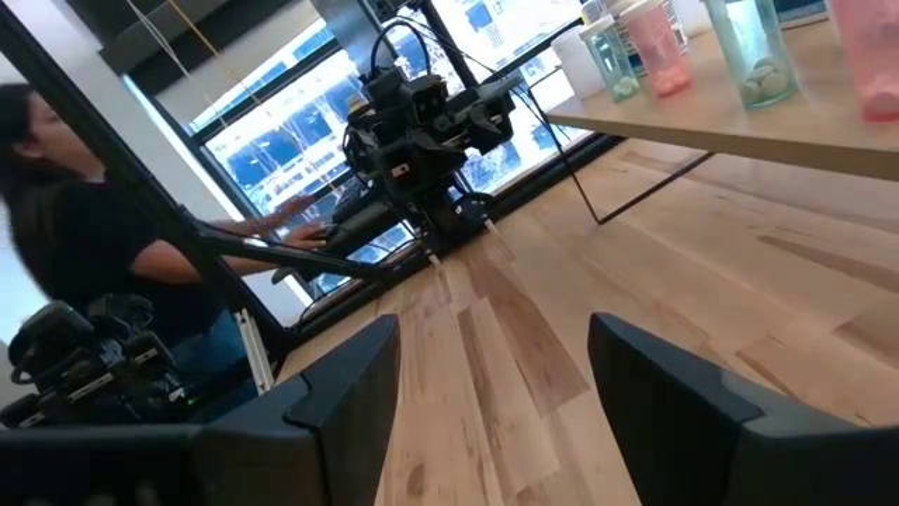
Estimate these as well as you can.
Tell me whether the jaws would still fall short of the white cap at (594, 28) once pushed 50 centimeters along their axis.
[1] No [2] Yes
Answer: [1] No
Does the robot need to move its hand up or down, as its camera sees things, to point at the white cap at (594, 28)?
[1] down [2] up
Answer: [2] up
Which way is the white cap at (594, 28) from the gripper, left or right?
[1] right [2] left
Answer: [1] right
